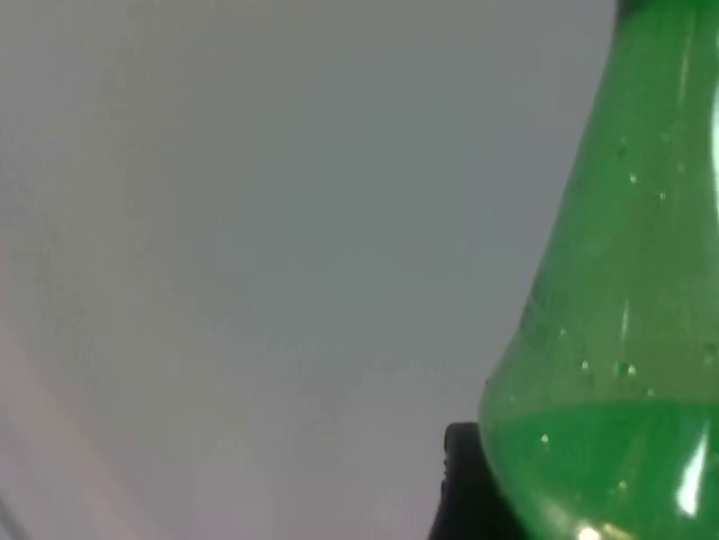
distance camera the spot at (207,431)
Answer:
About 30.0 cm
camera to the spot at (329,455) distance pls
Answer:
About 31.8 cm
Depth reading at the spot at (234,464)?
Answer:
About 31.0 cm
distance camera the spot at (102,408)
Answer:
About 28.8 cm
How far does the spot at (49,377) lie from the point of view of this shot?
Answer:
About 28.1 cm
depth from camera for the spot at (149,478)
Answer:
About 30.4 cm
